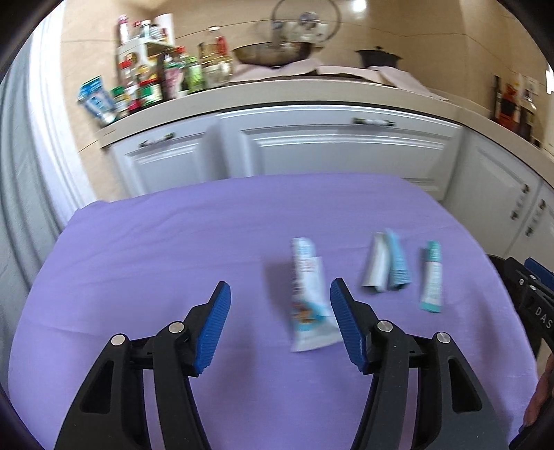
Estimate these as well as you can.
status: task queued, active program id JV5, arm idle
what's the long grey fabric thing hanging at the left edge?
a curtain
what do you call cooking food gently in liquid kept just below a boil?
simmering
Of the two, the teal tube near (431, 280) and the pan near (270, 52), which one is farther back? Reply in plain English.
The pan lies farther out.
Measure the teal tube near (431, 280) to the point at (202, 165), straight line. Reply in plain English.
Estimated: 600 mm.
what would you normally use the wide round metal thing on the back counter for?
it's a wok-style pan, used for frying or stir-frying food.
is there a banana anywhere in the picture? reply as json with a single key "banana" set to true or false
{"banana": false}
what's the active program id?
JV5
